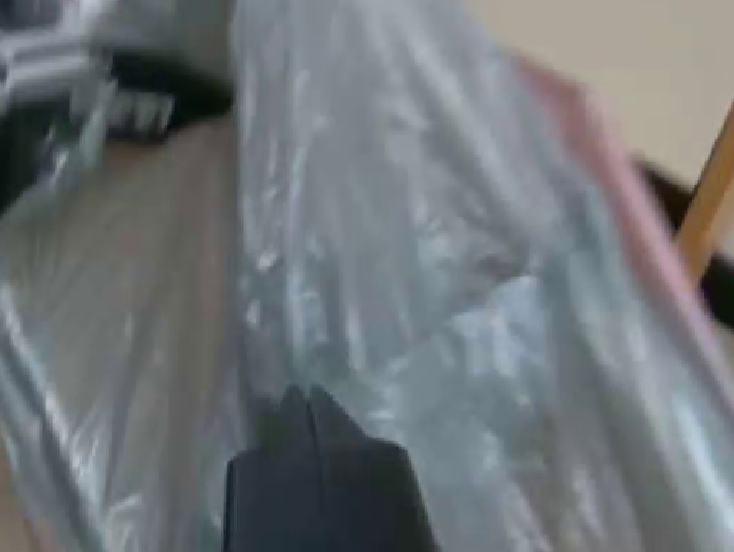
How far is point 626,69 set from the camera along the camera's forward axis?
409 mm

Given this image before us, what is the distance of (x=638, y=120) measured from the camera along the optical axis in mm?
416

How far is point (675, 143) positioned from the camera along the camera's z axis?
410 millimetres

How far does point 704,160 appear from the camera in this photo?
0.407m

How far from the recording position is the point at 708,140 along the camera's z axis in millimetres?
401
